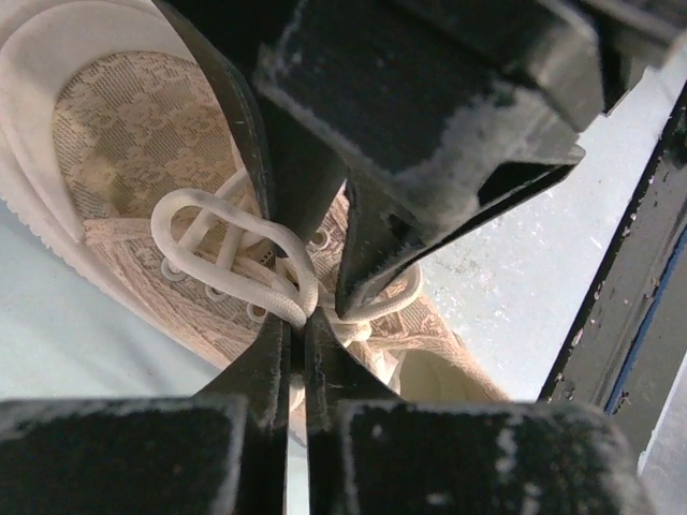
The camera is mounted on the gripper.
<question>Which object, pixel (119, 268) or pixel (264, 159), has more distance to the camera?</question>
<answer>Pixel (119, 268).</answer>
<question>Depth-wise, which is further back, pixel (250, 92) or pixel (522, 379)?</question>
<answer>Pixel (522, 379).</answer>
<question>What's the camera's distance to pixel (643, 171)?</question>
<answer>35.4 centimeters.</answer>
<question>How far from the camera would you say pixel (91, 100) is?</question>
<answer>13.4 centimeters.</answer>
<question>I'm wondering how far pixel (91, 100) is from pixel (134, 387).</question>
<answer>11.7 centimeters.</answer>
